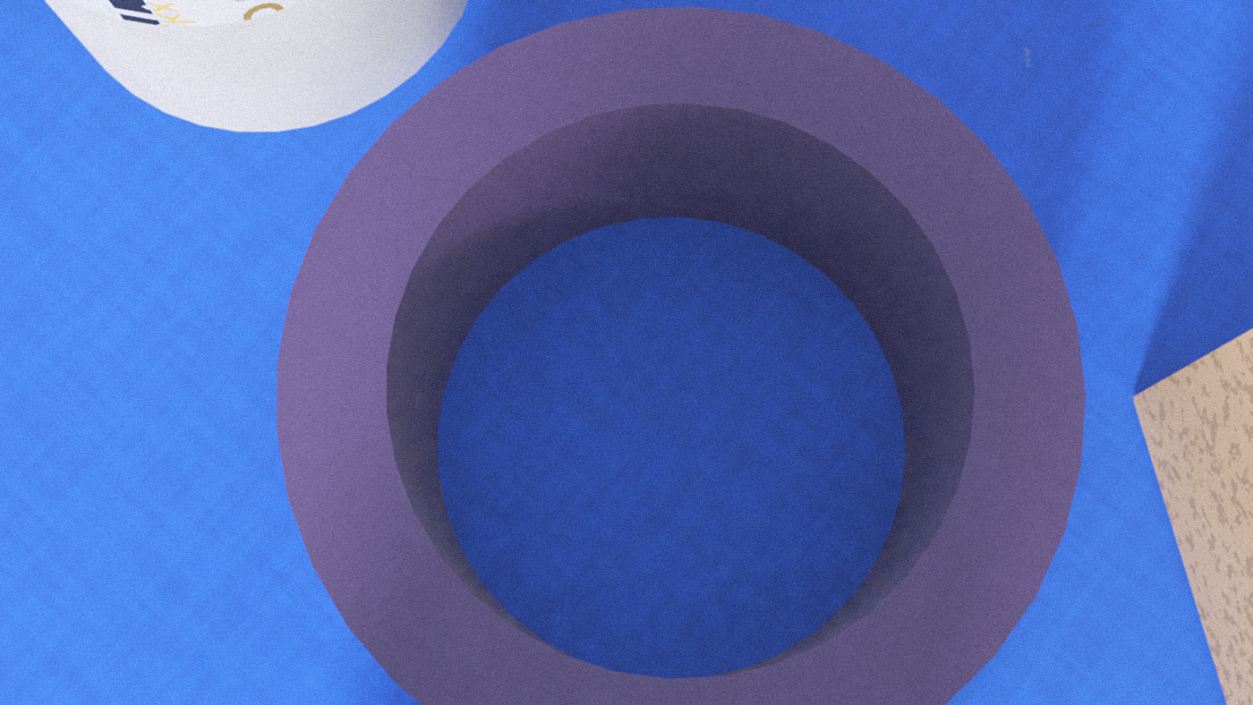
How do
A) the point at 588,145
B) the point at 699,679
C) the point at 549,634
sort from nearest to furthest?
the point at 699,679 < the point at 588,145 < the point at 549,634

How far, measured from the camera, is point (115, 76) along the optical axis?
0.240 m

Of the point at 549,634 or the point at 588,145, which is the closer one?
the point at 588,145

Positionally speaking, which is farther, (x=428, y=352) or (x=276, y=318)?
(x=276, y=318)

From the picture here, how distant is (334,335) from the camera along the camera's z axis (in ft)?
0.600

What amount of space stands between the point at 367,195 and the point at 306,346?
0.072 feet

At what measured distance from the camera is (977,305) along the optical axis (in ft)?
0.601

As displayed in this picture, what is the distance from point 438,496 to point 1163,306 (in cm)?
12.3

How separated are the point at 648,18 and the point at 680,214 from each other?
48mm

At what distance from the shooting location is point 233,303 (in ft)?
0.768

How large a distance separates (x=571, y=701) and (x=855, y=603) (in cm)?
5.2

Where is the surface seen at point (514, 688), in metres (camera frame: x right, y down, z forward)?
(-0.014, 0.041, 0.173)

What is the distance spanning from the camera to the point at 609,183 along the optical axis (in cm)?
21.7

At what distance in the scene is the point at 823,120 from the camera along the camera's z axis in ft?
0.621

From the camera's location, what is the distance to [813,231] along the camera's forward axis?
0.221m

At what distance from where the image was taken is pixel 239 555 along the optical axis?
0.224 meters

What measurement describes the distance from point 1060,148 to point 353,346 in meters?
0.128

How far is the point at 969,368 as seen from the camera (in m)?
0.183

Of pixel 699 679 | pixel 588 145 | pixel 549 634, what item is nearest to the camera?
pixel 699 679

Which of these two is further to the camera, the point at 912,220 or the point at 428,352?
the point at 428,352

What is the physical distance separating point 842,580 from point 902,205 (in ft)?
0.218

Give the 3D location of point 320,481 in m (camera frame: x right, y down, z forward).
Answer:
(-0.039, 0.016, 0.179)

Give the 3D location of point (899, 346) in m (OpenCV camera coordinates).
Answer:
(0.043, -0.001, 0.220)
